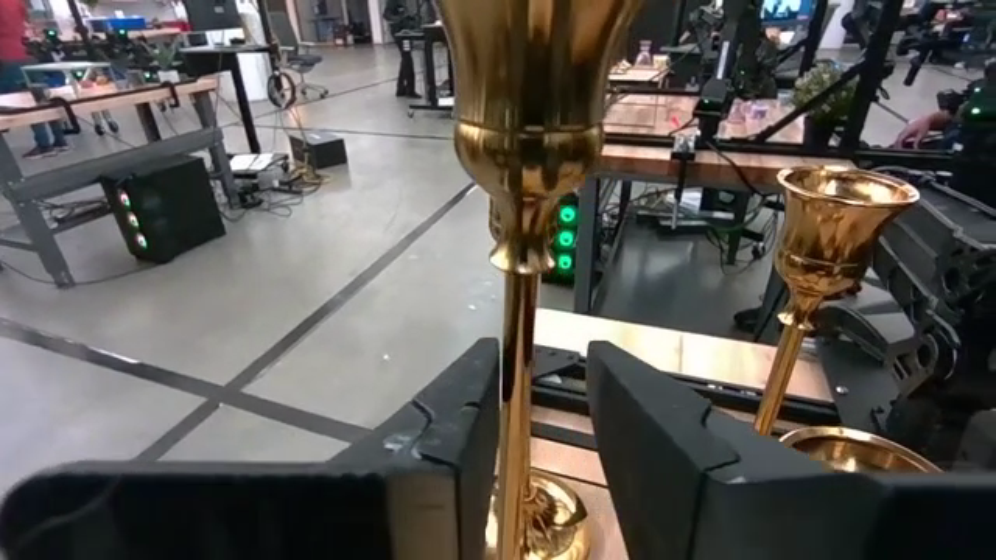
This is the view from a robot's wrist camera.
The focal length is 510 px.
- How far is the gold candlestick seen at 531,45 laterally from where the fingertips are? I need it in centimetres.
- 0.6 cm to the left.
- how much distance between gripper fingers and the gold cup seen at 820,251
I need it in centimetres.
- About 7.8 cm.
